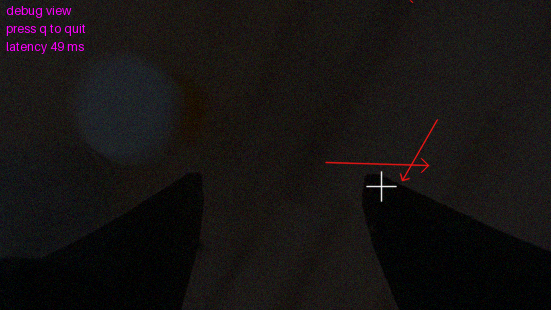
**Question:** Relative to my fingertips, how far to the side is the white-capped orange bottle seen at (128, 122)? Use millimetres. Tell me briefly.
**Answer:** 62 millimeters to the left.

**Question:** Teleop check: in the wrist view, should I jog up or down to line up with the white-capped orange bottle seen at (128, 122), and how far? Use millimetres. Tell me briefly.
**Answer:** That's 8 millimeters up, gripper frame.

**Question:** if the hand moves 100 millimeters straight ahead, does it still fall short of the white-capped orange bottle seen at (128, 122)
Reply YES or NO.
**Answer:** NO

